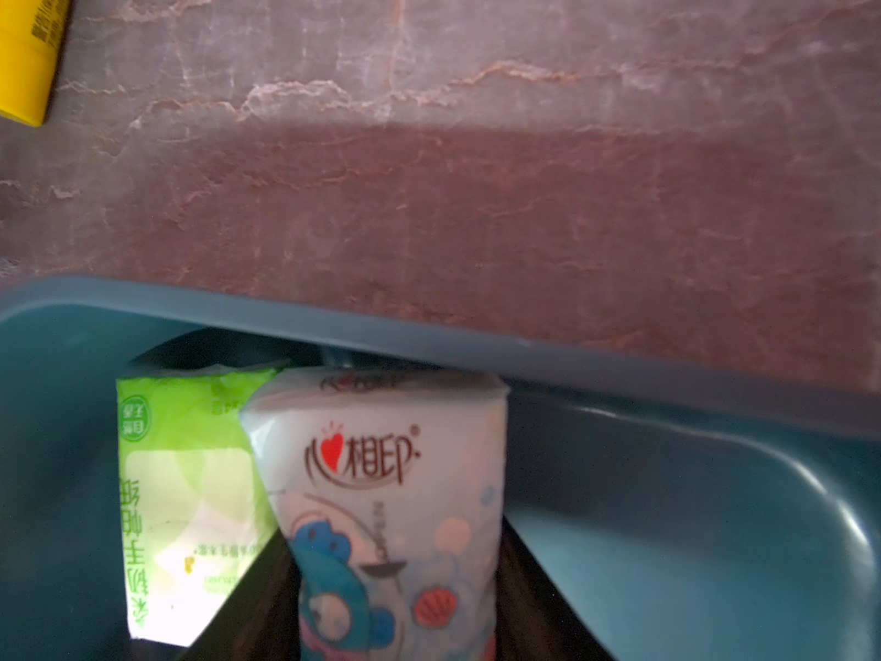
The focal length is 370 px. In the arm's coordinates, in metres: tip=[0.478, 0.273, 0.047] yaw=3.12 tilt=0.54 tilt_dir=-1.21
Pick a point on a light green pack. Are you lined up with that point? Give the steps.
Light green pack: at (176, 487)
Going straight down, the gripper lands at: (391, 535)
Offset right in the picture ≈ -0.060 m
Offset up in the picture ≈ 0.009 m
Picture right, in the arm's axes = (cos(yaw), sin(yaw)) = (cos(3.12), sin(3.12)) = (-1.000, 0.022)
Picture up, in the arm's axes = (-sin(yaw), cos(yaw)) = (-0.022, -1.000)
Move = offset right × picture right + offset up × picture up = -0.060 × (-1.000, 0.022) + 0.009 × (-0.022, -1.000) = (0.060, -0.010) m
Goal = tip + move = (0.478, 0.273) + (0.060, -0.010) = (0.538, 0.263) m
Distance to move = √(0.060² + (-0.010)²) = 0.061 m
Lined up (within 0.02 m)? 0.061 ≥ 0.02, so no
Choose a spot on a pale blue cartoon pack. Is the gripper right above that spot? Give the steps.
Pale blue cartoon pack: at (382, 487)
Going straight down, the gripper lands at: (391, 535)
Offset right in the picture ≈ 0.005 m (as if seen from straight overhead; perspective puts the point's pixel left of the landing spot)
Offset up in the picture ≈ 0.022 m
Picture right, in the arm's axes = (cos(yaw), sin(yaw)) = (cos(3.12), sin(3.12)) = (-1.000, 0.022)
Picture up, in the arm's axes = (-sin(yaw), cos(yaw)) = (-0.022, -1.000)
Move = offset right × picture right + offset up × picture up = 0.005 × (-1.000, 0.022) + 0.022 × (-0.022, -1.000) = (-0.005, -0.022) m
Goal = tip + move = (0.478, 0.273) + (-0.005, -0.022) = (0.473, 0.251) m
Distance to move = √((-0.005)² + (-0.022)²) = 0.023 m
Lined up (within 0.02 m)? 0.023 ≥ 0.02, so no
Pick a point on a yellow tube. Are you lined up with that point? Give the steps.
Yellow tube: at (5, 57)
Going straight down, the gripper lands at: (391, 535)
Offset right in the picture ≈ -0.146 m
Offset up in the picture ≈ 0.142 m
Picture right, in the arm's axes = (cos(yaw), sin(yaw)) = (cos(3.12), sin(3.12)) = (-1.000, 0.022)
Picture up, in the arm's axes = (-sin(yaw), cos(yaw)) = (-0.022, -1.000)
Move = offset right × picture right + offset up × picture up = -0.146 × (-1.000, 0.022) + 0.142 × (-0.022, -1.000) = (0.143, -0.145) m
Goal = tip + move = (0.478, 0.273) + (0.143, -0.145) = (0.621, 0.128) m
Distance to move = √(0.143² + (-0.145)²) = 0.204 m
Lined up (within 0.02 m)? 0.204 ≥ 0.02, so no
